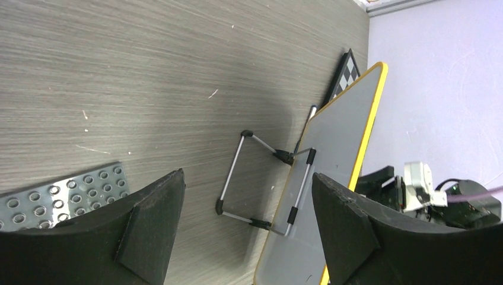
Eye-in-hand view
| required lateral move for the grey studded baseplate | left |
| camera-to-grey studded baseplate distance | 25.5 cm |
